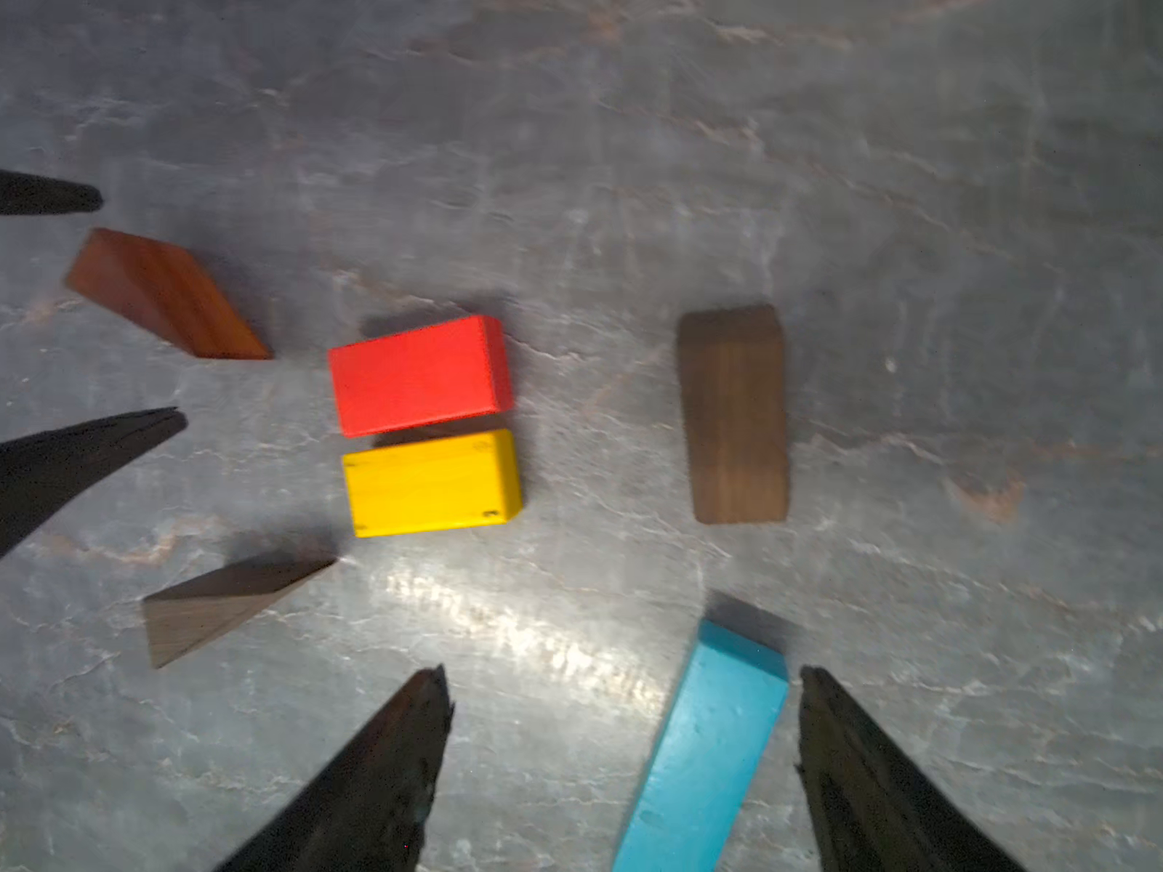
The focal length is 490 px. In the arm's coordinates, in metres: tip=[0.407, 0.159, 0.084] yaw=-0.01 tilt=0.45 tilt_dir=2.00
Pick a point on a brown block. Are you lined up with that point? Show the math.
Brown block: pixel (734, 414)
Spot straight below the gripper: (657, 574)
Error right in the picture ≈ 0.023 m
Error up in the picture ≈ 0.051 m
Picture right, in the arm's axes = (cos(yaw), sin(yaw)) = (cos(-0.01), sin(-0.01)) = (1.000, -0.010)
Picture up, in the arm's axes = (-sin(yaw), cos(yaw)) = (0.010, 1.000)
Move = error right * picture right + error up * picture up = 0.023 * (1.000, -0.010) + 0.051 * (0.010, 1.000) = (0.024, 0.051) m
New position = tip + move = (0.407, 0.159) + (0.024, 0.051) = (0.431, 0.210) m
Distance to move = sqrt(0.024^2 + 0.051^2) = 0.056 m
Lined up (within 0.02 m)? 0.056 >= 0.02, so no
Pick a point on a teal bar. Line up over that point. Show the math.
Teal bar: pixel (714, 746)
Spot straight below the gripper: (657, 574)
Error right in the picture ≈ 0.019 m
Error up in the picture ≈ -0.045 m
Picture right, in the arm's axes = (cos(yaw), sin(yaw)) = (cos(-0.01), sin(-0.01)) = (1.000, -0.010)
Picture up, in the arm's axes = (-sin(yaw), cos(yaw)) = (0.010, 1.000)
Move = error right * picture right + error up * picture up = 0.019 * (1.000, -0.010) + (-0.045) * (0.010, 1.000) = (0.019, -0.045) m
New position = tip + move = (0.407, 0.159) + (0.019, -0.045) = (0.426, 0.114) m
Distance to move = sqrt(0.019^2 + (-0.045)^2) = 0.049 m
Lined up already (within 0.02 m)? 0.049 >= 0.02, so no
